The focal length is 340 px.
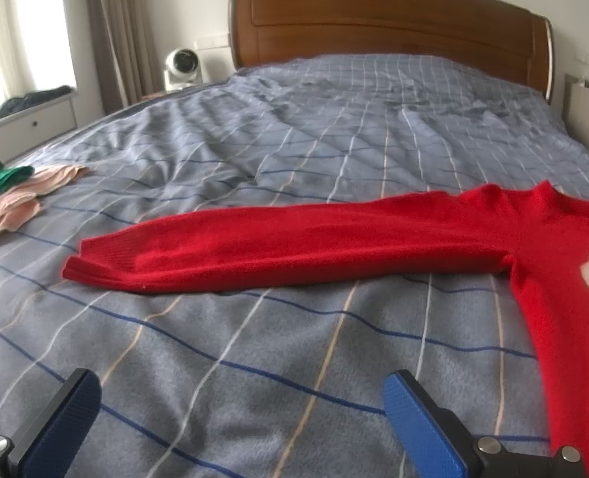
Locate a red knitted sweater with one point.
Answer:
[572,275]

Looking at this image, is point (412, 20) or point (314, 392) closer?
point (314, 392)

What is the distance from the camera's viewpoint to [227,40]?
1849 millimetres

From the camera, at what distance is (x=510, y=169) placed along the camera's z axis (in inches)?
17.75

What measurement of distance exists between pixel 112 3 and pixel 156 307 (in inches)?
94.17

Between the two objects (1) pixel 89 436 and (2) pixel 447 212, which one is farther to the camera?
(2) pixel 447 212

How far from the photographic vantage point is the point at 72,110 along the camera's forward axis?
1.696 meters

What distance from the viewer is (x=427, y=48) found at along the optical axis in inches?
56.32

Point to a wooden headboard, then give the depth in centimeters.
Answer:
(385, 28), 145.2 centimeters

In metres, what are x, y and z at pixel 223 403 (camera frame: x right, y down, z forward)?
(-0.031, 0.074, 0.139)

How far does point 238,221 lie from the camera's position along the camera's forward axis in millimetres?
264

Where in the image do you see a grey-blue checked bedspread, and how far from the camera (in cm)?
(244, 461), 11.7 cm

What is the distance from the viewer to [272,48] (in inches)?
66.87

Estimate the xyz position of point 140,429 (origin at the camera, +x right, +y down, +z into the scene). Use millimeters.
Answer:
(-67, 85, 123)

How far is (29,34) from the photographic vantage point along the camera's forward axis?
59.37 inches

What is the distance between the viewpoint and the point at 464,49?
1377 millimetres

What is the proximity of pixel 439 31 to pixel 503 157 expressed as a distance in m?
1.335

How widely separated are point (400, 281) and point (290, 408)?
0.375ft

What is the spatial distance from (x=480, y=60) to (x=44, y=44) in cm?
261.1

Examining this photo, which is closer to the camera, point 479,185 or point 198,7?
point 479,185
